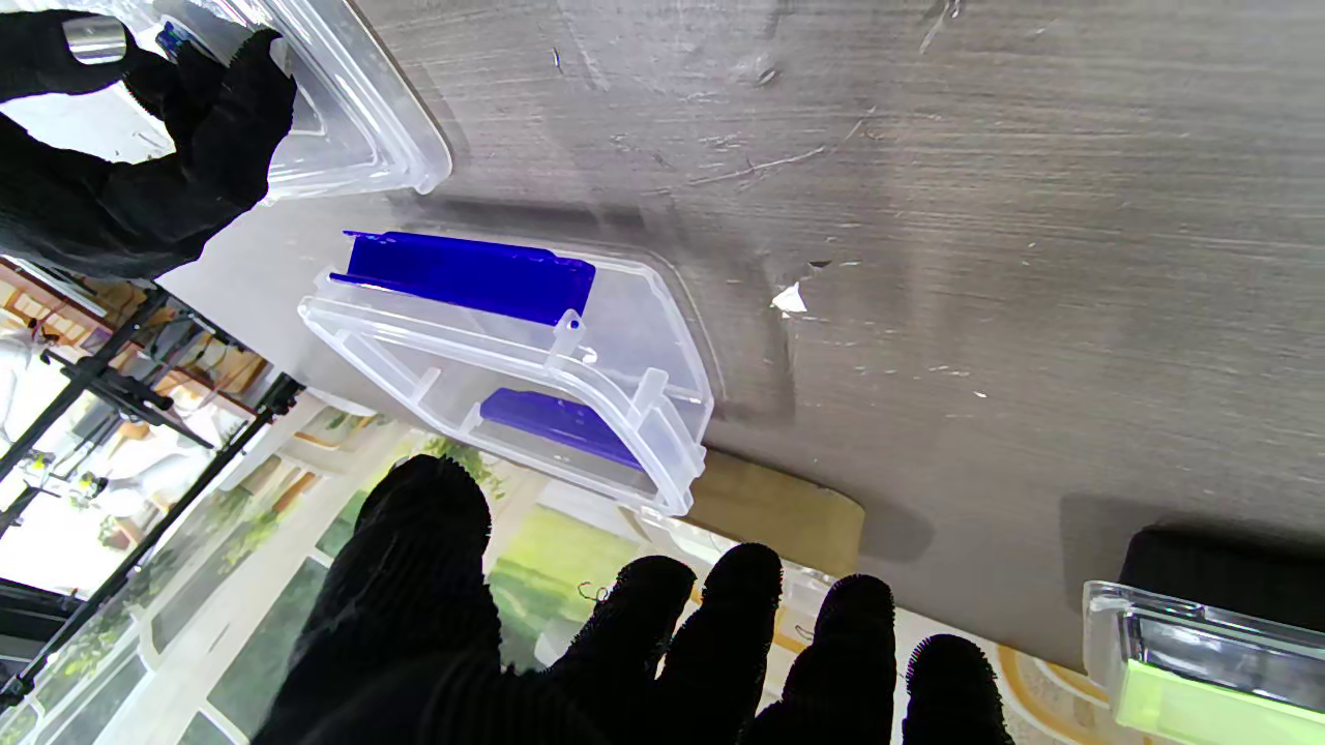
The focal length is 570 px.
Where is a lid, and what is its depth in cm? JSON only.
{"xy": [526, 343], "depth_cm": 21.2}
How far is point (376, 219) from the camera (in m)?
0.325
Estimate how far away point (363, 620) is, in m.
0.063
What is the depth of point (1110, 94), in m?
0.114
